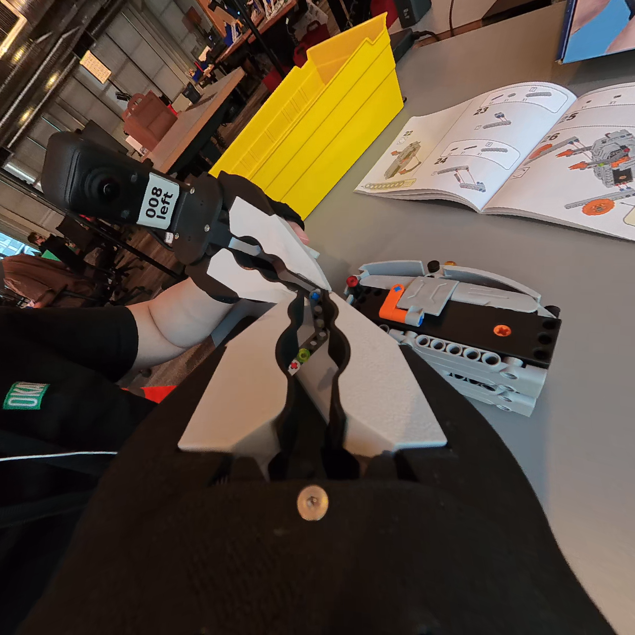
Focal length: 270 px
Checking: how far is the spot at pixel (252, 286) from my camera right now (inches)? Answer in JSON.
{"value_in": 7.2}
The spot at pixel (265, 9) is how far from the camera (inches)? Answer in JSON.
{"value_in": 102.0}
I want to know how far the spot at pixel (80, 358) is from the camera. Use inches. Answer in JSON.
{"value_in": 13.4}
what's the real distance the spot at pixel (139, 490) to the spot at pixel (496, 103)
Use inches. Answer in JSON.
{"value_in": 14.7}
